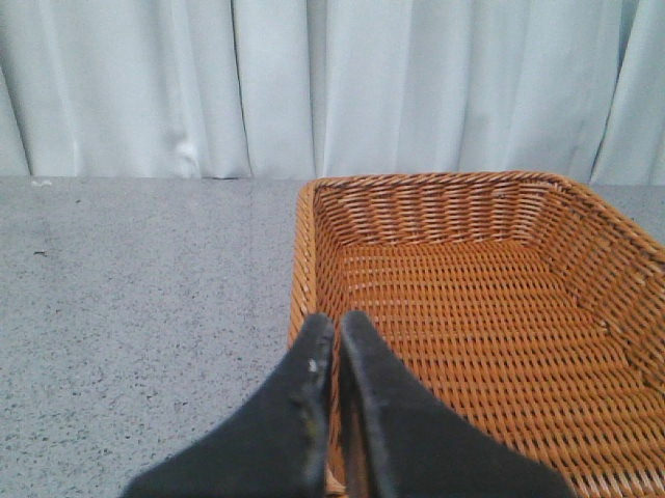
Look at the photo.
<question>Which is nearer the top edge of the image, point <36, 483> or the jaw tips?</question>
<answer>The jaw tips</answer>
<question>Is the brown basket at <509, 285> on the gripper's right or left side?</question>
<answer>Right</answer>
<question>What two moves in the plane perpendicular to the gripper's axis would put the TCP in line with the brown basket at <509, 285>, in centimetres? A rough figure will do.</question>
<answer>Right by 14 cm, down by 11 cm</answer>
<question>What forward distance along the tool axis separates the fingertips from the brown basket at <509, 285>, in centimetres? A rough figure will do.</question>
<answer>26 cm</answer>
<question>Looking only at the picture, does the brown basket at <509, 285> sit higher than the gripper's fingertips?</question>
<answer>Yes</answer>
